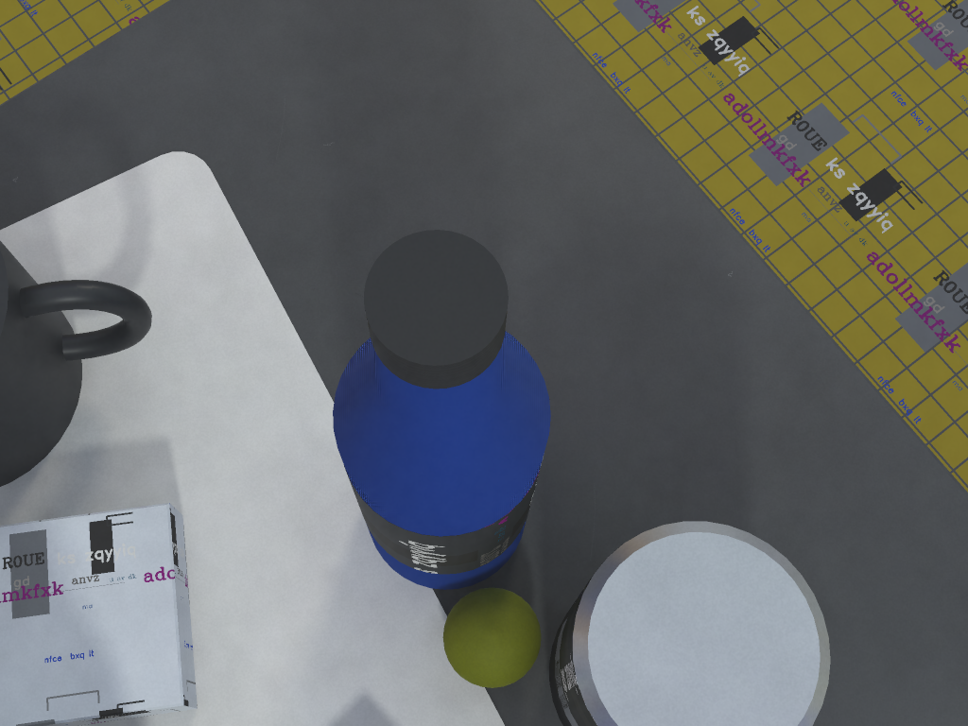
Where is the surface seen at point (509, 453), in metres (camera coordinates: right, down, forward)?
(0.007, 0.023, 0.338)

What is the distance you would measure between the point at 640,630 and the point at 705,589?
0.022 metres

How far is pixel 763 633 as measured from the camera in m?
0.372

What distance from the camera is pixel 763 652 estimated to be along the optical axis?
1.214ft

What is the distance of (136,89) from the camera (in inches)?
21.35

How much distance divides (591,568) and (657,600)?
0.113 meters

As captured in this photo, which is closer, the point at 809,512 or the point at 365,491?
the point at 365,491

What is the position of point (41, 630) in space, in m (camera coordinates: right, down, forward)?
(-0.153, 0.092, 0.450)

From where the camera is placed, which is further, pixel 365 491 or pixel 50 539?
pixel 50 539

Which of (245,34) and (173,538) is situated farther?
(245,34)

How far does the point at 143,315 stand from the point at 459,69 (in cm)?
17.7

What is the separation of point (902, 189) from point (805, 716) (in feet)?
4.133

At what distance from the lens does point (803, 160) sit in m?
1.531

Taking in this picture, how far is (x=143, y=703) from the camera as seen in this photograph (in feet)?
1.456

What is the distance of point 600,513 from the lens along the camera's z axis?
0.493 metres

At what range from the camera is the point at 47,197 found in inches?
20.75

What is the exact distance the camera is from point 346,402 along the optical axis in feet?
1.136
